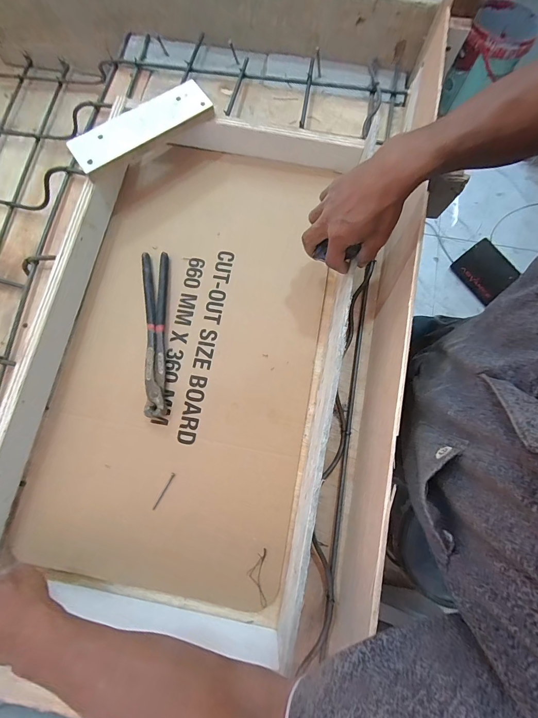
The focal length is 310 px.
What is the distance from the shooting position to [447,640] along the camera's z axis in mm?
212

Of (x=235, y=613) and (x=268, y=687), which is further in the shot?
(x=235, y=613)

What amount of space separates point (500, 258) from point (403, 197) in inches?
51.83

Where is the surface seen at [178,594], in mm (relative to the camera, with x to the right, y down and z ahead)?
(-115, 298, 395)

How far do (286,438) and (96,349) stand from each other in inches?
12.39

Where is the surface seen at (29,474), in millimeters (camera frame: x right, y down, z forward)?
(-338, 162, 438)

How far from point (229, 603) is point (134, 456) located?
0.224m

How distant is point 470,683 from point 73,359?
53.3 centimetres

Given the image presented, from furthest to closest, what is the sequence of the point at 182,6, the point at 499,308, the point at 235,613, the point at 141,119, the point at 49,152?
the point at 49,152 → the point at 182,6 → the point at 141,119 → the point at 235,613 → the point at 499,308

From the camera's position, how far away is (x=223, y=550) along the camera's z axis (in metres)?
0.408

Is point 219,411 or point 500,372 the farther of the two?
point 219,411

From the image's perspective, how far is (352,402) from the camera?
44.4 cm

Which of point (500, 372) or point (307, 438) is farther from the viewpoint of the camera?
point (307, 438)

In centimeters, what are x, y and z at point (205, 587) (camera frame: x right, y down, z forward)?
(-8.1, 28.9, 39.4)

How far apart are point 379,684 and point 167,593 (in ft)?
0.961

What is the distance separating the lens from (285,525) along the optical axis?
41.6 cm

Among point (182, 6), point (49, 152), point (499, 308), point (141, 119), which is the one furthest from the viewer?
point (49, 152)

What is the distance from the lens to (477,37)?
4.305 ft

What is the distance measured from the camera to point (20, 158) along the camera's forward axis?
624mm

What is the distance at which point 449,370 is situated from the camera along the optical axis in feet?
1.216

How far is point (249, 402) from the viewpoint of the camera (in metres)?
0.443

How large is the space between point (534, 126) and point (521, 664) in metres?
0.416

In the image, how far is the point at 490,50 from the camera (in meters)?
1.327
